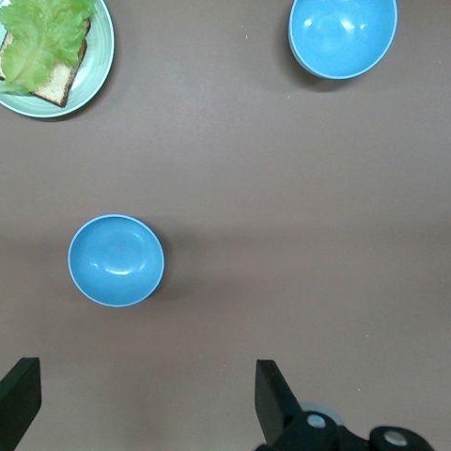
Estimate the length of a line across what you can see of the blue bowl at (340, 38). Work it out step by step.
Real size ≈ 12.6 cm
Edges: (289, 39), (392, 39)
Apparent size = 392 − 289 = 103 px
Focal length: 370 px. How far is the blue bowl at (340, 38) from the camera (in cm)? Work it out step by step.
Depth = focal length × real size / apparent size = 370 × 12.6 / 103 = 45.3 cm
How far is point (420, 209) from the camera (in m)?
0.546
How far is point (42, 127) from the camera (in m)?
0.523
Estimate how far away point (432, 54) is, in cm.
50.2
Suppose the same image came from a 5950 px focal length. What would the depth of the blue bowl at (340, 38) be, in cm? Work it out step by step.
Depth = focal length × real size / apparent size = 5950 × 12.6 / 103 = 727.9 cm
